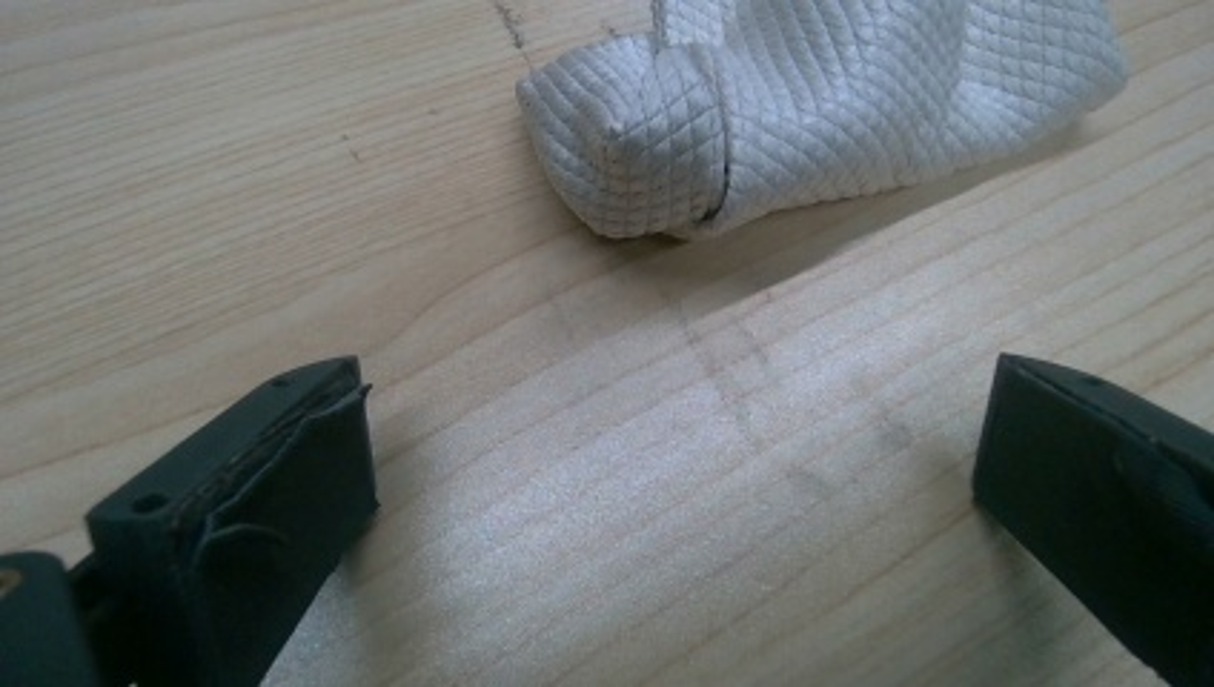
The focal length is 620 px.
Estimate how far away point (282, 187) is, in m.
0.125
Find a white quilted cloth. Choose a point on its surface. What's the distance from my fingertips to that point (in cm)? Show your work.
Where the fingertips would meet: at (660, 385), depth ≈ 11.4 cm
White quilted cloth: at (783, 104), depth ≈ 10.2 cm
Forward = object depth - fingertip depth = 10.2 - 11.4 = -1.2 cm
Right of the fingertips ≈ 1.9 cm
Down from the fingertips ≈ -4.7 cm
Straight-line distance = √(forward² + right² + down²) = √((-1.2)² + 1.9² + (-4.7)²) = 5.2 cm
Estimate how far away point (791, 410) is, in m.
0.103
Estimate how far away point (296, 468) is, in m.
0.068
